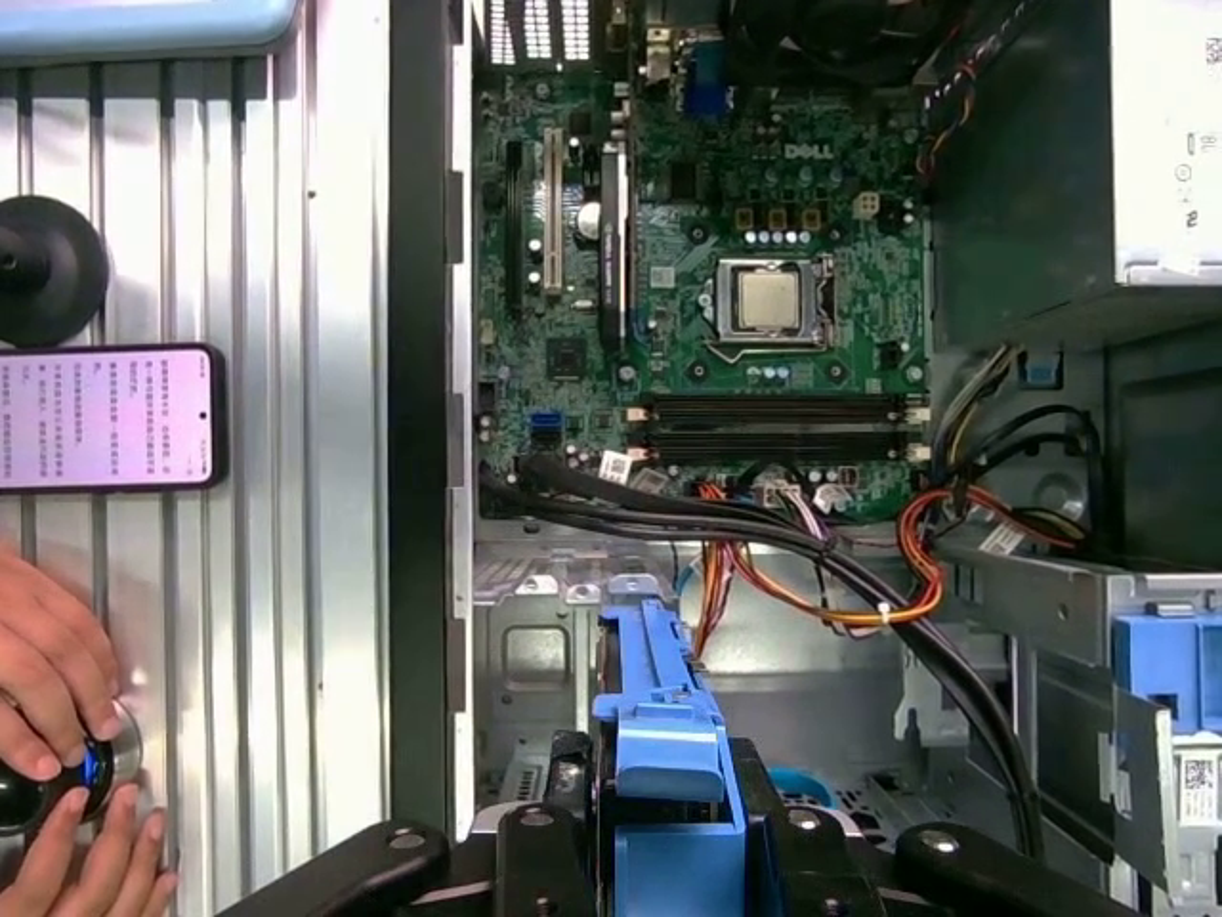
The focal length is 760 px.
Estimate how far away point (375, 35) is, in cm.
42.4
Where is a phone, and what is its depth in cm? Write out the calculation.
Location: (96, 419)
Edge pixels: (110, 346), (115, 489)
Size in pixels = sqrt((115 - 110)^2 + (489 - 346)^2) = 143 px
Physical size ≈ 7.8 cm
Distance from the camera = focal length * physical size / size in pixels = 760 * 7.8 / 143 = 41.5 cm
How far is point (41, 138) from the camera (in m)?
0.419
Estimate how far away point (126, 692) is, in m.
0.418
